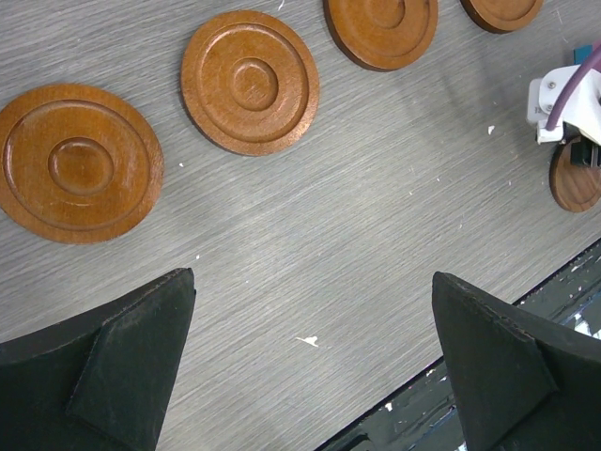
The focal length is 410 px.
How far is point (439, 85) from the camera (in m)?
0.390
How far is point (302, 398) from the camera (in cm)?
37.4
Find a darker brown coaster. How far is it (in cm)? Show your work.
Position in the image: (73, 157)
Endpoints: (73, 85), (73, 242)
Apparent size = 242 - 85 = 157 px
Actual size ~ 10.7 cm
Depth = focal length * actual size / apparent size = 410 * 10.7 / 157 = 27.9 cm
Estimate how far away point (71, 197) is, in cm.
28.0
